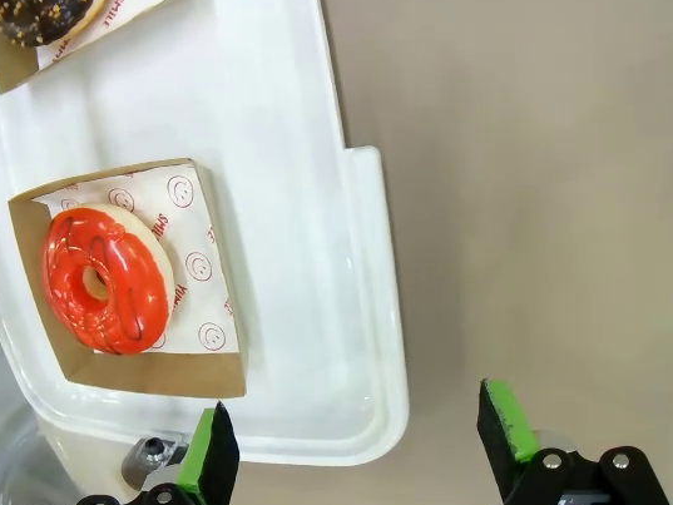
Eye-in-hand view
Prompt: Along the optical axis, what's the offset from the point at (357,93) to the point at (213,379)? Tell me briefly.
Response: It's 1.7 inches farther away.

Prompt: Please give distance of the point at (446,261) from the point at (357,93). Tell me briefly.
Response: 3.8 inches

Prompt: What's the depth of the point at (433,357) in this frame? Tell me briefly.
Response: Looks like 9.8 inches.

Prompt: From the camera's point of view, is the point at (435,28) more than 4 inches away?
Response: yes

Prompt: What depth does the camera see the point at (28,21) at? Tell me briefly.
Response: The point at (28,21) sits about 7.3 inches away.

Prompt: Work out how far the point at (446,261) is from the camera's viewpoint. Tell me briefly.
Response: 9.1 inches.

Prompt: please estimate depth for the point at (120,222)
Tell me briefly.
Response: Around 8.7 inches.

